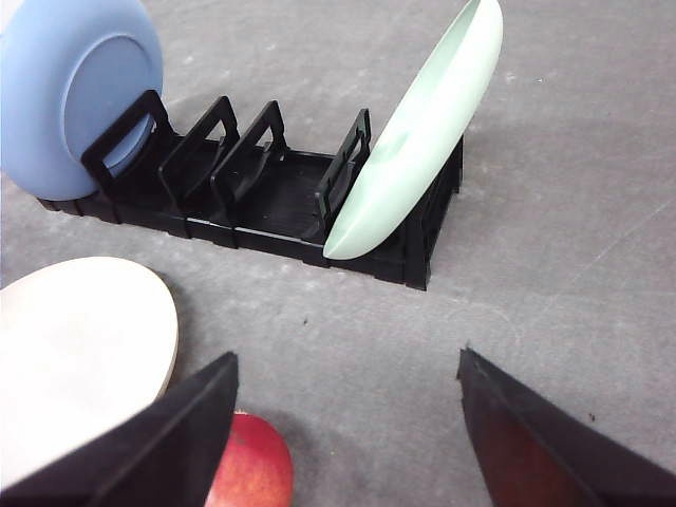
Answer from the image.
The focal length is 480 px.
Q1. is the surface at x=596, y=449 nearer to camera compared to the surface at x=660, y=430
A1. yes

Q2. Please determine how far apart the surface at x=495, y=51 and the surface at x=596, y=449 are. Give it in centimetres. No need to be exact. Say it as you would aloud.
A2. twenty-three centimetres

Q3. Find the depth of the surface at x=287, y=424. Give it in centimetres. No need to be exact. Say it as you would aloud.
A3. thirty-one centimetres

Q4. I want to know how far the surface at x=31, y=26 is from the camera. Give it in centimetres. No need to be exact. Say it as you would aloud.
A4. thirty-two centimetres

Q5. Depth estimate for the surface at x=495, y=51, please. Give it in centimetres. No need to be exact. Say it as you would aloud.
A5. twenty-six centimetres

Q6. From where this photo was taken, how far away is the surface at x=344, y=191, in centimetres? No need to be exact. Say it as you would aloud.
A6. forty centimetres

